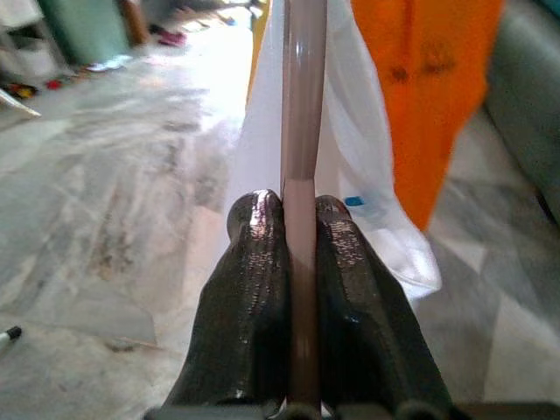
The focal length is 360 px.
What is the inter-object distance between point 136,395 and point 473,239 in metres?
0.991

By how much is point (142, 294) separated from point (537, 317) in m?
1.029

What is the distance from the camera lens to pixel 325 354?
0.066m

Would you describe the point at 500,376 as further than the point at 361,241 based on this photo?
Yes

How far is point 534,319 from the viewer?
0.876 meters

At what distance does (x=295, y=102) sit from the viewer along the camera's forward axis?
8.1cm

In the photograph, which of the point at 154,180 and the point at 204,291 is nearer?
the point at 204,291

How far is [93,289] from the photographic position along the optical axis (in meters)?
1.002

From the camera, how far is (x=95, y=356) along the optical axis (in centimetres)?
87.0

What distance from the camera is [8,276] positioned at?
105.5cm

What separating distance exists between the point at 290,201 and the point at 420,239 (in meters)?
0.198

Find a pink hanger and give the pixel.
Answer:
(303, 105)

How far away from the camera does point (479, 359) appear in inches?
32.70

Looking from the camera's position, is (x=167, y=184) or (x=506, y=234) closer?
(x=506, y=234)

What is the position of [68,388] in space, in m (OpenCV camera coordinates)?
(-0.497, 0.428, 0.826)

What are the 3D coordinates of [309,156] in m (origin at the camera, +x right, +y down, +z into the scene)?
(0.007, -0.012, 0.083)

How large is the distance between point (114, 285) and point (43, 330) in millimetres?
196

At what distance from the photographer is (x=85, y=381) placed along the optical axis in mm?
834
